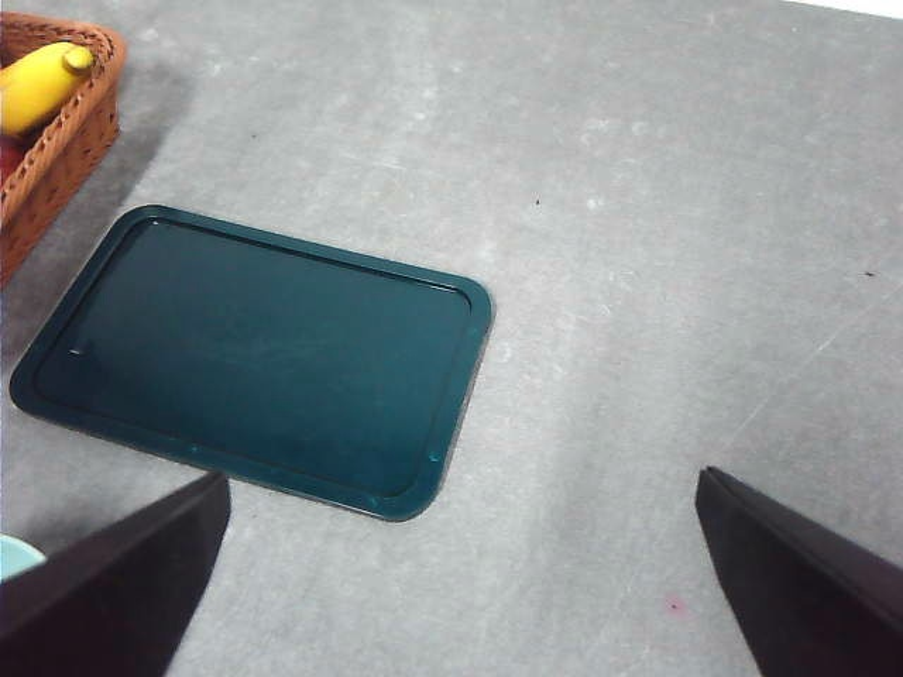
- Should the jaws be shifted right to match up with the dark tray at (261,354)? (Y/N)
- N
